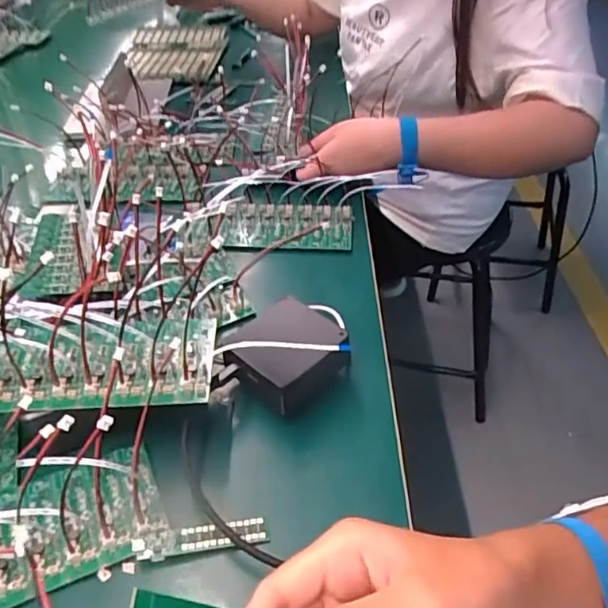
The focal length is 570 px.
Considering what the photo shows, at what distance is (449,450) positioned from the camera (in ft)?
4.140

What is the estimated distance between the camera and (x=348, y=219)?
25.77 inches

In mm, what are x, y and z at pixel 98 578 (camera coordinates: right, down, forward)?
(-128, 171, 357)

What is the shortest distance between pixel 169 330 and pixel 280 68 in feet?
2.533

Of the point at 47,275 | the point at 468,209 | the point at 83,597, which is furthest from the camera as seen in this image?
the point at 468,209

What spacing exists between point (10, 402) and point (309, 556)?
10.22 inches

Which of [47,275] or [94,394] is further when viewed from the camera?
[47,275]

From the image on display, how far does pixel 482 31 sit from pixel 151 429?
61.9 cm

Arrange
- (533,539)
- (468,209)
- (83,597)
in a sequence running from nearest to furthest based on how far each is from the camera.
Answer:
1. (533,539)
2. (83,597)
3. (468,209)

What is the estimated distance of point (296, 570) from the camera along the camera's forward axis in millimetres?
233

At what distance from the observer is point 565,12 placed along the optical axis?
66.5cm

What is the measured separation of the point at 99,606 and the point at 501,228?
94.4cm

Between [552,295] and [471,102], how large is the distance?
80.4 cm

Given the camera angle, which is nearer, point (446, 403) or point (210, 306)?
point (210, 306)

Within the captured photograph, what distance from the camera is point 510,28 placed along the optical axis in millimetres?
695

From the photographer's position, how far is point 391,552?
0.793ft

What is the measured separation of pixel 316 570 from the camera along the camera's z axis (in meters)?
0.235

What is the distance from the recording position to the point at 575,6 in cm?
67.2

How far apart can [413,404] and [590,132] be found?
70.1 cm

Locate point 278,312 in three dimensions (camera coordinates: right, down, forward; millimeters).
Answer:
(-21, 7, 461)

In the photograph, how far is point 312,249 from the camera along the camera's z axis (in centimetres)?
60.5

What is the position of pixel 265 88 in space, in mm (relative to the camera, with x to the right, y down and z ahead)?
(-51, -287, 763)

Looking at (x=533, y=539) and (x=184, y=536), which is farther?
(x=184, y=536)
